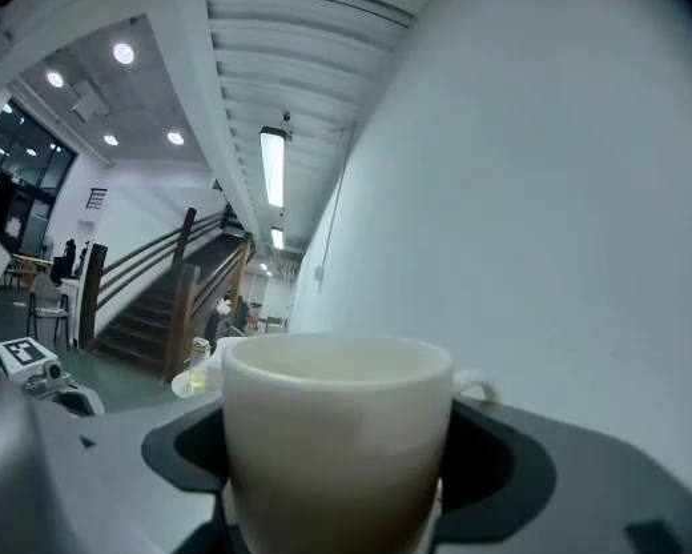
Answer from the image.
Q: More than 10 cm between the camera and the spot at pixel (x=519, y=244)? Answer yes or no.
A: yes
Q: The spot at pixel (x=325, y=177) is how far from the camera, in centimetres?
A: 224.5
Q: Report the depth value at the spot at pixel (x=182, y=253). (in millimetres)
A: 3626
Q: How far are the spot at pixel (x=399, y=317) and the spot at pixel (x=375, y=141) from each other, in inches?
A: 30.5
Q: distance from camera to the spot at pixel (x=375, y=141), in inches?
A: 30.5
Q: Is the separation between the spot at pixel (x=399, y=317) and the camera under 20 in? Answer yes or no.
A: yes
